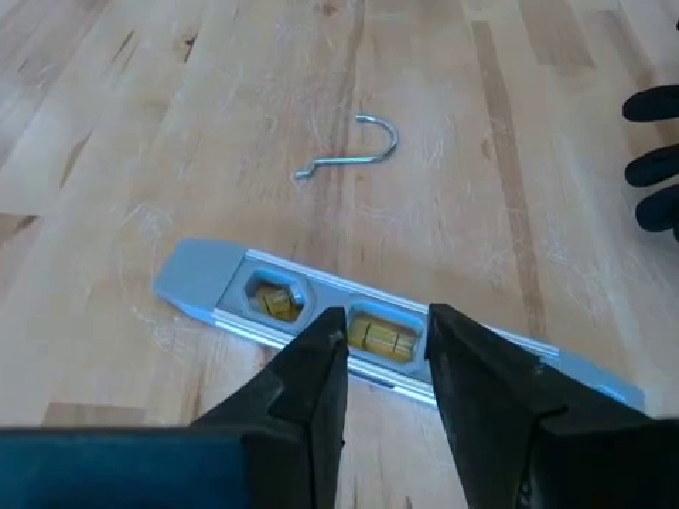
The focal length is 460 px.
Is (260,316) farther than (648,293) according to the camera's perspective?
No

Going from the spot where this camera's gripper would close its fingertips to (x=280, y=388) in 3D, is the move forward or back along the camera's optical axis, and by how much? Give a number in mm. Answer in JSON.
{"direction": "back", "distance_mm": 43}

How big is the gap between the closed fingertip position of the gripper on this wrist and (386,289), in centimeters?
12.7

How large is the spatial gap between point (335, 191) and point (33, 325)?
6.75 inches

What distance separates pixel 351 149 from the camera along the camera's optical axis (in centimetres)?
29.3

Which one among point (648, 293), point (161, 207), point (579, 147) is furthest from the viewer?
point (579, 147)

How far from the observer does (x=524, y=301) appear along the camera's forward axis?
0.760 feet

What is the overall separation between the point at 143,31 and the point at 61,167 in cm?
15.1

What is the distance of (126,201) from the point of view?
268 mm

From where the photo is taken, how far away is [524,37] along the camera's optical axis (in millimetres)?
361

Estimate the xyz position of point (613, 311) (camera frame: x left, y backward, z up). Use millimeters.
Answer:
(-137, -229, -29)

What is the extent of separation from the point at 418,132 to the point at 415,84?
51 millimetres

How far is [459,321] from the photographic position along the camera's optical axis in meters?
0.094

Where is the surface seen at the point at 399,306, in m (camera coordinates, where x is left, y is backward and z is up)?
(-0.028, -0.214, -0.024)

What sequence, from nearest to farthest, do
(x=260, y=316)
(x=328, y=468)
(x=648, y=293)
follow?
(x=328, y=468)
(x=260, y=316)
(x=648, y=293)

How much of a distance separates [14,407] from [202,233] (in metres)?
0.117

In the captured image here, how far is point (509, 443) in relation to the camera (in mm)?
66

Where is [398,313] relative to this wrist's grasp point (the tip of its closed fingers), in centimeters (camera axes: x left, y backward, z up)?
(-1.6, -10.4, -0.9)

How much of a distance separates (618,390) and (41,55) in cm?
43.3

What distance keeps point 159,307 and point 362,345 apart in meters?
0.104

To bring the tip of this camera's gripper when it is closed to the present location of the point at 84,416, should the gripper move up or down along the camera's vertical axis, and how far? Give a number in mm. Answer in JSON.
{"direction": "down", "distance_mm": 53}

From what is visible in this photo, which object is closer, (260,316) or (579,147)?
(260,316)

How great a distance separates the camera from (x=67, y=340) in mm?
220

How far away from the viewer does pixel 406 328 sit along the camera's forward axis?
0.702 feet

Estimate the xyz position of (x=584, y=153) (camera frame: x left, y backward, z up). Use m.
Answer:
(-0.157, -0.291, 0.065)

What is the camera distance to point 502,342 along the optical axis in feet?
0.274

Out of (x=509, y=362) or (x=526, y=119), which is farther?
(x=526, y=119)
